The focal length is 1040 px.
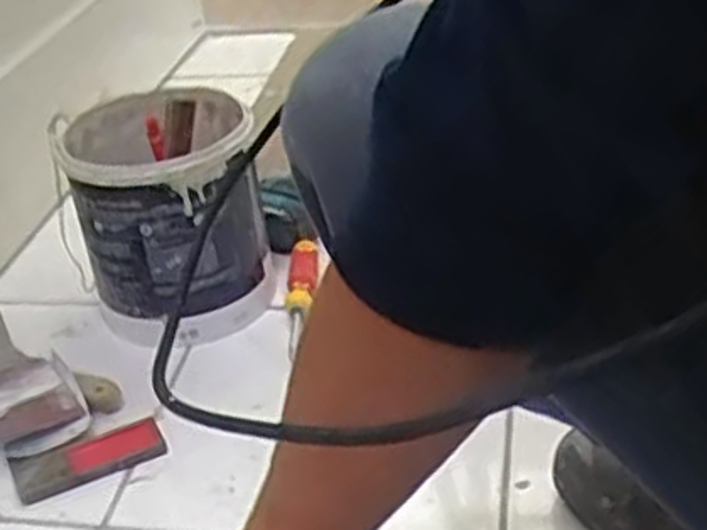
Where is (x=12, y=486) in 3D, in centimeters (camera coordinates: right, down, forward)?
(-27.2, 17.7, 81.0)

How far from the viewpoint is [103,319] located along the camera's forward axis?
990 mm

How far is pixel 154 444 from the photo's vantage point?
84.9cm

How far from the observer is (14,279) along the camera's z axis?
3.343 feet

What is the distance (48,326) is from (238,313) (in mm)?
194

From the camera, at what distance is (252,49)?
0.92 metres

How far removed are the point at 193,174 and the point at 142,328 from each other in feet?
0.53

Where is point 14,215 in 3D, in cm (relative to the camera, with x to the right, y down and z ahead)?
(-32.2, -4.7, 97.2)

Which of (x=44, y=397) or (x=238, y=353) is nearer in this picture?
(x=44, y=397)

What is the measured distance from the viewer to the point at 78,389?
0.89 m

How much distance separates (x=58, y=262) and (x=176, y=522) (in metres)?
0.34

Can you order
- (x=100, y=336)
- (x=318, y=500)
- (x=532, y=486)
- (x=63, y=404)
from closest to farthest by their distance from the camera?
(x=318, y=500) < (x=532, y=486) < (x=63, y=404) < (x=100, y=336)

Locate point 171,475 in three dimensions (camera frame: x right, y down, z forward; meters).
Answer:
(-0.146, 0.168, 0.820)

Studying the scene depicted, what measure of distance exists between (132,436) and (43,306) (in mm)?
235

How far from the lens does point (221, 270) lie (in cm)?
101.1

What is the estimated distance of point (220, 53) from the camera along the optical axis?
0.93 metres

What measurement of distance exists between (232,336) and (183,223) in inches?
4.84

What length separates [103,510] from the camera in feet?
2.61

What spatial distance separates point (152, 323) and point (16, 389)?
150 millimetres

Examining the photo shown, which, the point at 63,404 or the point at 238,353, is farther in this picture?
the point at 238,353

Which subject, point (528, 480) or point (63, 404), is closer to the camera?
point (528, 480)

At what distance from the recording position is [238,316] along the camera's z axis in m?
0.99

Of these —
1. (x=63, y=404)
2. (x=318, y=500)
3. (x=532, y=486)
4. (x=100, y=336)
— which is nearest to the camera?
(x=318, y=500)
